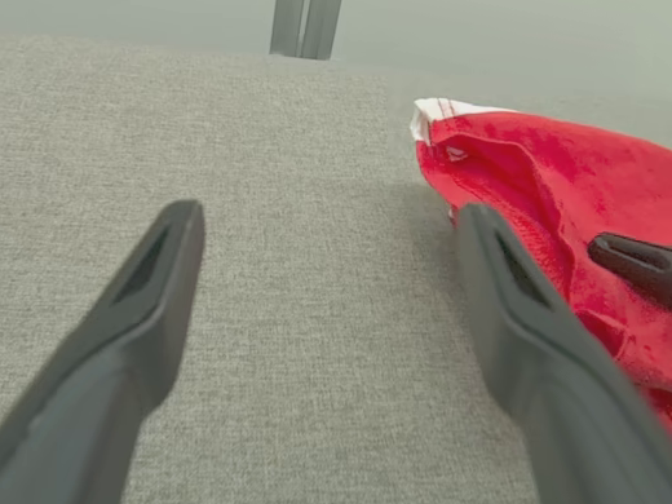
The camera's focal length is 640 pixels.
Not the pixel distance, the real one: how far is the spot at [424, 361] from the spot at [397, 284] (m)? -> I get 0.038 metres.
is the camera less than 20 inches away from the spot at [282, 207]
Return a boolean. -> true
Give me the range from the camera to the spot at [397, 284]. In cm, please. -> 26.7 centimetres, roughly.
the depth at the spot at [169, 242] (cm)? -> Somewhere near 9.3 centimetres.
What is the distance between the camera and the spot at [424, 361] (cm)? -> The depth is 24.0 centimetres.
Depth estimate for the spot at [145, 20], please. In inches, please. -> 27.6 inches, roughly.
